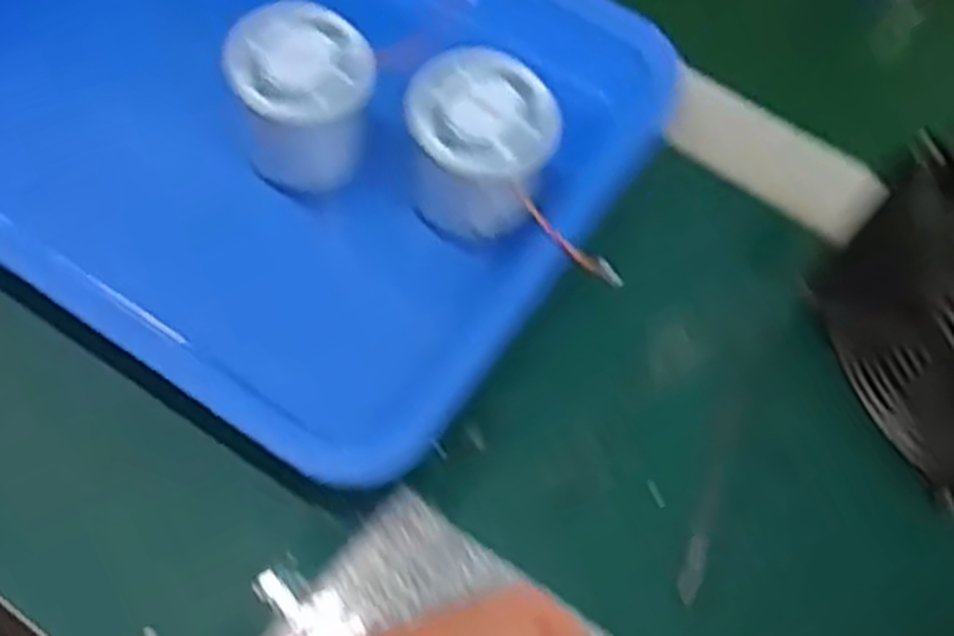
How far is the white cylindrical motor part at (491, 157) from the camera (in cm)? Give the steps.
Edge pixels: (481, 47), (481, 242)
Actual size ≈ 8.3 cm
Apparent size = 242 - 47 = 195 px
Focal length ≈ 1020 px
Depth = focal length × actual size / apparent size = 1020 × 8.3 / 195 = 43.4 cm
